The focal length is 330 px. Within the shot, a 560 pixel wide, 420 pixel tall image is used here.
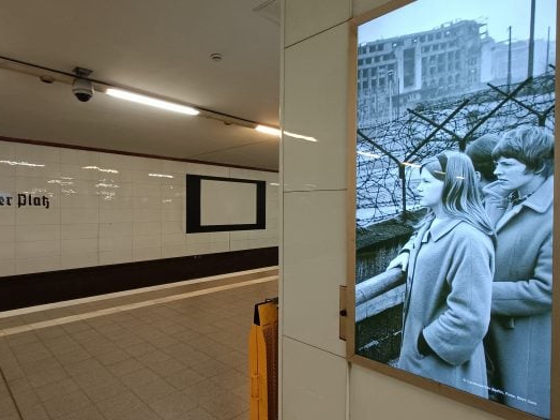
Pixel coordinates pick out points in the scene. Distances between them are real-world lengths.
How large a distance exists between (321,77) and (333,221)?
27.6 inches

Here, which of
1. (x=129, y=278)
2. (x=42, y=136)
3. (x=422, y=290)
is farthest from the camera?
(x=129, y=278)

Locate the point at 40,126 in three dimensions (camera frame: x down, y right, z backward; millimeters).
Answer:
(-1386, -4004, -5136)

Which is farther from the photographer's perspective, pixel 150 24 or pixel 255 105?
pixel 255 105

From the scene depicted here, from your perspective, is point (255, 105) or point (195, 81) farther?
point (255, 105)

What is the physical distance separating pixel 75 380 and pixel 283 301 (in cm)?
290

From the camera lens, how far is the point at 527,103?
1.10 m

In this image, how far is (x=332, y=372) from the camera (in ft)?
5.24

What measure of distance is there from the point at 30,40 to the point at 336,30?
2.58 m

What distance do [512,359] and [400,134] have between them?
0.87 meters

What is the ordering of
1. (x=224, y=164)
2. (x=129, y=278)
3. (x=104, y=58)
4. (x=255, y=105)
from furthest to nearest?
(x=224, y=164), (x=129, y=278), (x=255, y=105), (x=104, y=58)

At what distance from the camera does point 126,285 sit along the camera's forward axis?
24.0 ft

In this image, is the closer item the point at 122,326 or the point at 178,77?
the point at 178,77

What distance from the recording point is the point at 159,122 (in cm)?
512

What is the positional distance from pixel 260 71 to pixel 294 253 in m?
2.40

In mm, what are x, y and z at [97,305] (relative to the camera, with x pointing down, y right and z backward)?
(1784, -3392, -5837)

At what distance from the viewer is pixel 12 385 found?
3.11 metres

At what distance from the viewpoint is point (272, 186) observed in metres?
11.5

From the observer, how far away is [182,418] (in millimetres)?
2792

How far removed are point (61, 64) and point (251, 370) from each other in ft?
10.6

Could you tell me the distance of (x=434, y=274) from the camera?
131 centimetres

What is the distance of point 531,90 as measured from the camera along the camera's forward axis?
3.58 ft

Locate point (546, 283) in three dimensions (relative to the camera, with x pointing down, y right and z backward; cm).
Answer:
(22, 78, -106)
